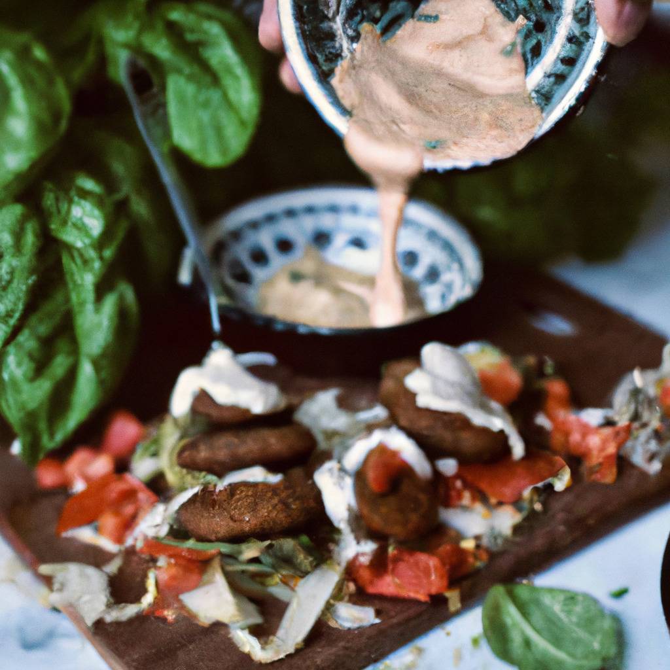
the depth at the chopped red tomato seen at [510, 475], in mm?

456mm

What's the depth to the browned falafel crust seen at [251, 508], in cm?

41.6cm

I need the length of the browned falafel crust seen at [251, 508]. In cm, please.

5.1cm

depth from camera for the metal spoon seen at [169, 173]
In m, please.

0.508m

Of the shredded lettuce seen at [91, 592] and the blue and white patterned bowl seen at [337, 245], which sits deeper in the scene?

The blue and white patterned bowl

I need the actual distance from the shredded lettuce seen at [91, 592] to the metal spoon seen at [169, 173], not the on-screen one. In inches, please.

7.2in

